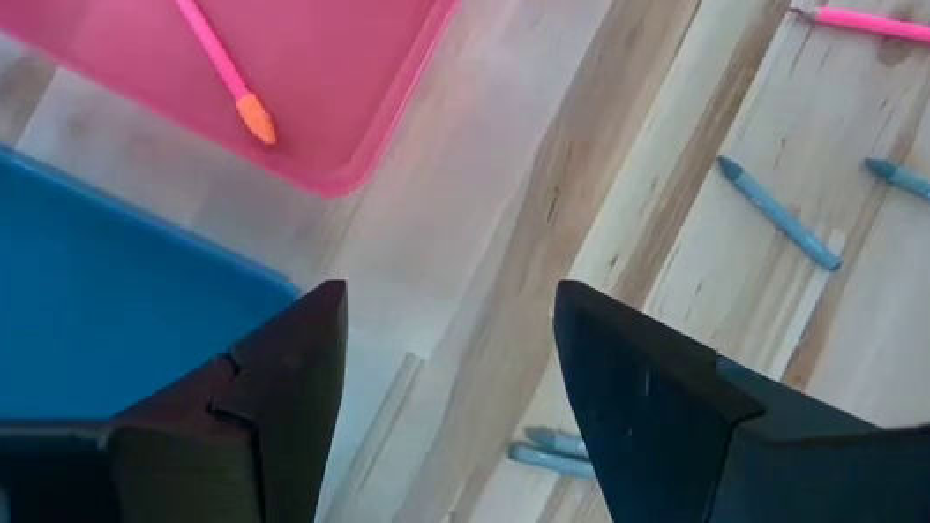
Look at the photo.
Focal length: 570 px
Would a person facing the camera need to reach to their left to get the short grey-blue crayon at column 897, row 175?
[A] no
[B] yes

[B]

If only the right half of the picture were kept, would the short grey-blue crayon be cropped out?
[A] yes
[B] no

[B]

